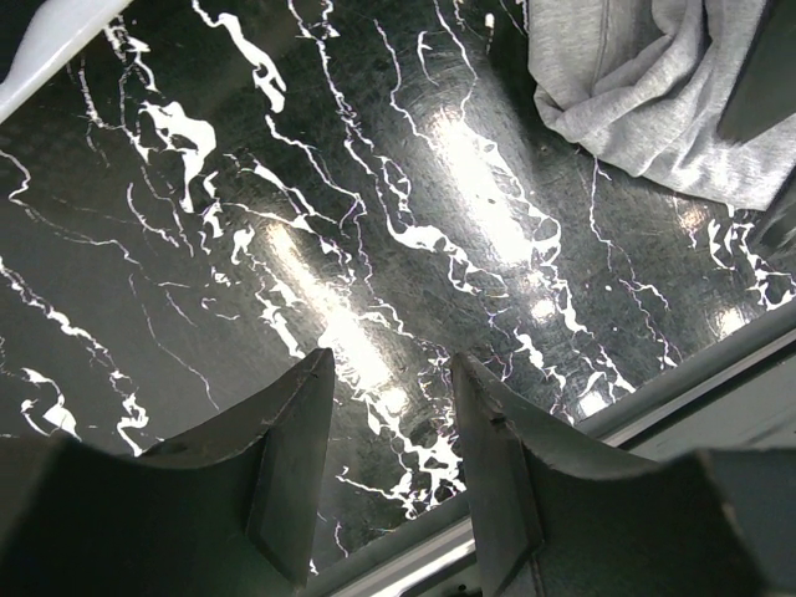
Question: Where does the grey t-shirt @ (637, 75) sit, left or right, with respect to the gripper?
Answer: right

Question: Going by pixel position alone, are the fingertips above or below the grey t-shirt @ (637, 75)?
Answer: below

